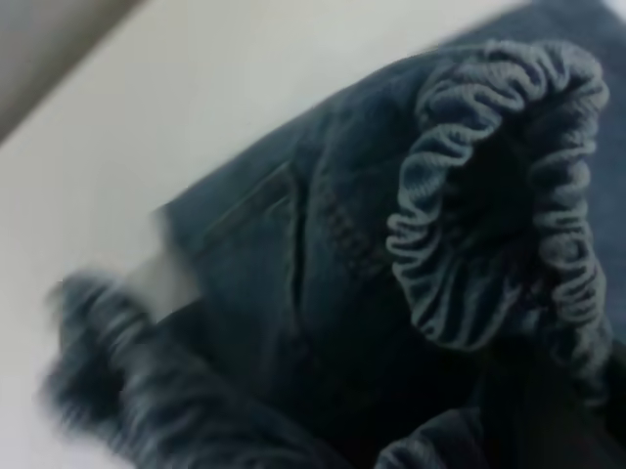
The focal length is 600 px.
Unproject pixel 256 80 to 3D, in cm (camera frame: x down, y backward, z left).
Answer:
(-8.8, -32.6, 3.4)

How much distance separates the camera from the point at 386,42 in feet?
1.085

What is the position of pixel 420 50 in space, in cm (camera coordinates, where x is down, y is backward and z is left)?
(-10.6, -33.2, -5.5)

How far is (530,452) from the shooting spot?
8.5cm

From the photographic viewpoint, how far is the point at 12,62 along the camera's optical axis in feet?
1.079

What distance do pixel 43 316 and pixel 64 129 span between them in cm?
10.0

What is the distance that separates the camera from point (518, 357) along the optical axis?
114 millimetres

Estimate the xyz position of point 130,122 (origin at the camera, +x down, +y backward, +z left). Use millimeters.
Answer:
(-64, -325, 102)

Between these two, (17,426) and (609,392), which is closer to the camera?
(609,392)

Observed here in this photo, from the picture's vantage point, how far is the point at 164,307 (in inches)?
12.26

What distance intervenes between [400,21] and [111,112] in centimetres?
16.6

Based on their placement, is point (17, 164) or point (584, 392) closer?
point (584, 392)

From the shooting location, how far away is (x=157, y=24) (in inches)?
13.10

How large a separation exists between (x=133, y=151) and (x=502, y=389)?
260 millimetres

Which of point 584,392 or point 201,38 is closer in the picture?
point 584,392

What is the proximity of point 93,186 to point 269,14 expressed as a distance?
5.26 inches

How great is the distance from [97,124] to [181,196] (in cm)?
6.2

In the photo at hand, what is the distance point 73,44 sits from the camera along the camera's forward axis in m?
0.331

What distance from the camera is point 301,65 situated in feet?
1.074

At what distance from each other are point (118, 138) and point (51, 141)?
0.117 ft

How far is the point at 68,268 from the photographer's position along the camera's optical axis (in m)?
0.313
